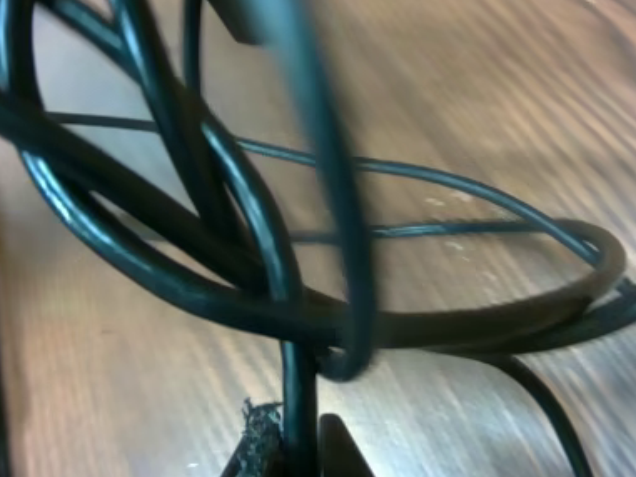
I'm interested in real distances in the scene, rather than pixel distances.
**I'm wondering how far point (508, 229) is from point (373, 416). Reply in plain English.**
Measured in 3D, the distance from point (373, 416) to point (508, 229) is 8.4 centimeters.

**what is distance of point (386, 72) to the camera
Reply in plain English.**
Looking through the camera, point (386, 72) is about 24.5 centimeters away.

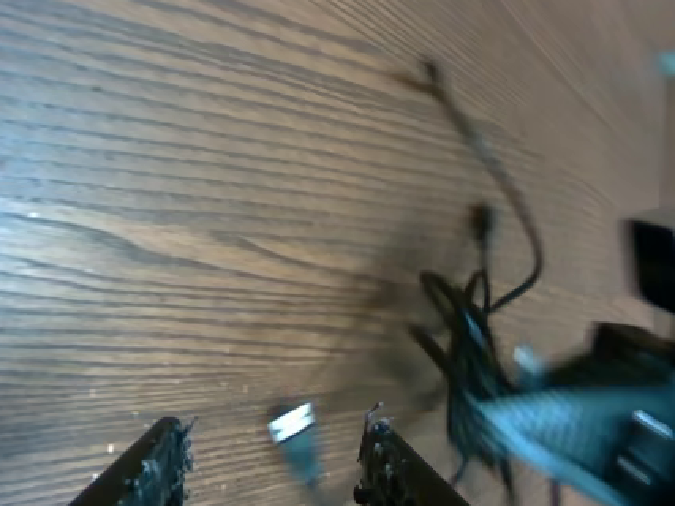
**I'm wondering how far point (32, 427) is from point (622, 310). Reply in plain English.**
Measured in 3D, the distance from point (622, 310) to point (32, 427) is 72.5 centimeters.

**what is distance of point (209, 336) to the camera
Reply in plain English.**
Looking through the camera, point (209, 336) is about 21.1 centimeters away.

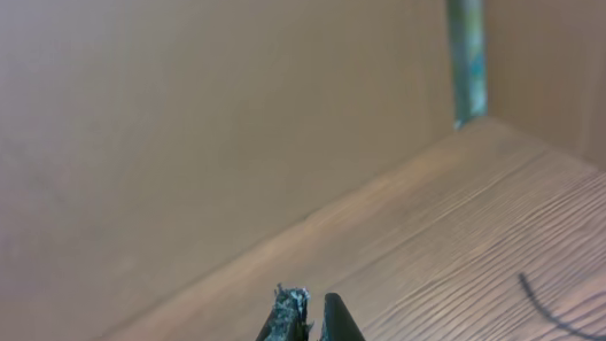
**I'm wondering how far point (596, 307) is from point (513, 37). Reply in plain English.**
Measured in 3D, the distance from point (513, 37) to point (596, 307) is 42.9 centimeters.

**what is distance of point (208, 100) to the camera
Reply in plain English.**
Looking through the camera, point (208, 100) is about 55.8 centimeters away.

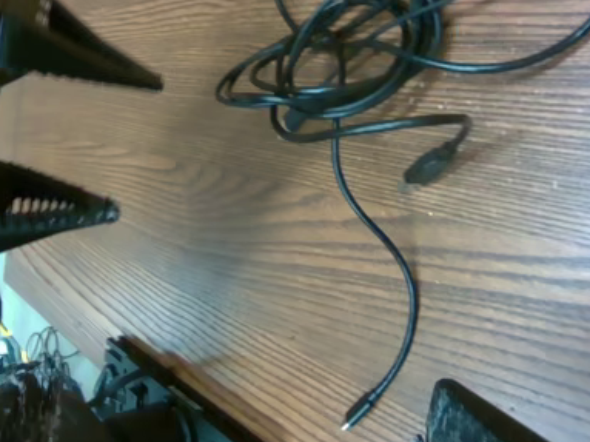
**I'm wondering how far point (350, 244) is from point (14, 170). Reply in plain English.**
Measured in 3D, the distance from point (14, 170) to point (350, 244) is 21.7 centimeters.

**what is distance of point (350, 244) to the camera
Reply in plain English.**
Looking through the camera, point (350, 244) is about 35.1 centimeters away.

